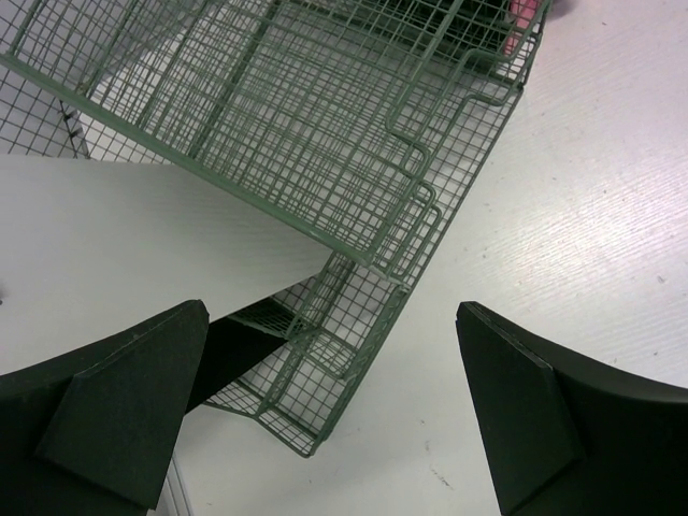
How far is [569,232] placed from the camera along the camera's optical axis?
37.0 cm

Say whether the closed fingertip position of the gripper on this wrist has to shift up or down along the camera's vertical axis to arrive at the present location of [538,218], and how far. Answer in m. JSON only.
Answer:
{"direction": "up", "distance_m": 0.049}

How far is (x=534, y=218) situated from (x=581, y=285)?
7.1cm

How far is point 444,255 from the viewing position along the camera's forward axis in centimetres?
39.8

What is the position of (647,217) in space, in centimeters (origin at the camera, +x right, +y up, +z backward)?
(26.1, 3.1, -35.3)

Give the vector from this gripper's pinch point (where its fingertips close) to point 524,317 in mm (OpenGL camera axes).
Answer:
(168, -40, -222)

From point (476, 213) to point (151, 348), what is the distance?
1.122ft

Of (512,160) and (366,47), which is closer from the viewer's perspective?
(512,160)

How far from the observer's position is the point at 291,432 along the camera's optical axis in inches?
16.35

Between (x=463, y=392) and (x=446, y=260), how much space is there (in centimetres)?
12.3

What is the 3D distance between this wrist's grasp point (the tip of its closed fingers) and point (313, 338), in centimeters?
27.9

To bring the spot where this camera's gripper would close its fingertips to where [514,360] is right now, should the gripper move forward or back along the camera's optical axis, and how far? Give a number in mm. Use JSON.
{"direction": "back", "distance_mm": 50}

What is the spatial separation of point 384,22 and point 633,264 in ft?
1.106

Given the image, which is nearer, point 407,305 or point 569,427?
point 569,427

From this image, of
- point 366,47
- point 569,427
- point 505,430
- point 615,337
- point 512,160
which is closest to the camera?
point 569,427

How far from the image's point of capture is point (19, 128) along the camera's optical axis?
0.582 metres

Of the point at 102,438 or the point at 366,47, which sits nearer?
the point at 102,438

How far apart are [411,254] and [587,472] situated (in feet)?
1.116

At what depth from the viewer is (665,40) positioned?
36.6 centimetres

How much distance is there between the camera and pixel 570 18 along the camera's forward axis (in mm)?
392

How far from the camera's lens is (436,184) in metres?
0.407

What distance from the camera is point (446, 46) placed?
413 mm

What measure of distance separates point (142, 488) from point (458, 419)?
1.075ft

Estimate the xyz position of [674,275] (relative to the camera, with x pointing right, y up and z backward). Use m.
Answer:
(0.277, -0.018, -0.343)

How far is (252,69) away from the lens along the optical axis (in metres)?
0.480

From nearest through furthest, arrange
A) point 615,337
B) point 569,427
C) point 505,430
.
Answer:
point 569,427, point 505,430, point 615,337

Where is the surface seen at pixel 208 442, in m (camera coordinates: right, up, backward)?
(-0.143, -0.200, -0.441)
